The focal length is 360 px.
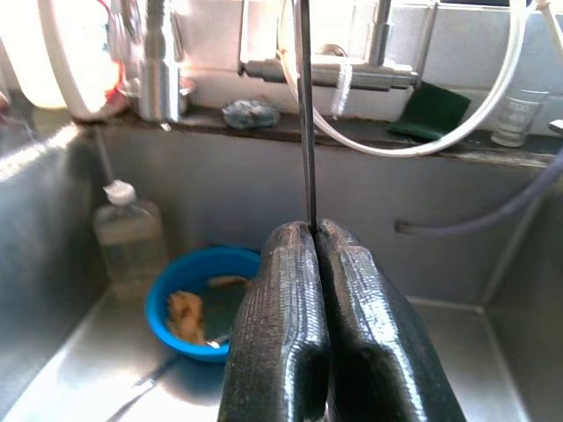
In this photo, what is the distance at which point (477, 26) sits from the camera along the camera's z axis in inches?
13.99

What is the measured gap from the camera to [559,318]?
0.332 m

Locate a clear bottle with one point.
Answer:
(128, 240)

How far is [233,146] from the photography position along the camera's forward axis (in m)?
0.401

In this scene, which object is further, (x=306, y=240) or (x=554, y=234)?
(x=554, y=234)

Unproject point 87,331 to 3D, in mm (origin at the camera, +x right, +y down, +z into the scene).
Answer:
(-236, 145, 418)

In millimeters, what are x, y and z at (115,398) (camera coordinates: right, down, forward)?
(-176, 196, 363)

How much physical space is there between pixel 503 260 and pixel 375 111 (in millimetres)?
236

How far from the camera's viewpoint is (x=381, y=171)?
389 millimetres

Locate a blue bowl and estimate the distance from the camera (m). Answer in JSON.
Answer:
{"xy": [186, 275], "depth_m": 0.456}

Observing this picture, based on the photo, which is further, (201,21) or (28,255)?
(201,21)

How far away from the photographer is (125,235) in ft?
1.357

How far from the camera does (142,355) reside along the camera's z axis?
0.402 metres

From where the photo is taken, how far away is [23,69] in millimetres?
399

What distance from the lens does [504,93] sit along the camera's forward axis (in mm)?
364

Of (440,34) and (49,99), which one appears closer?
(440,34)

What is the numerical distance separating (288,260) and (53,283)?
1.301 ft

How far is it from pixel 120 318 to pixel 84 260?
85 millimetres

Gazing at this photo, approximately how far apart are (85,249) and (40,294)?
0.071 m
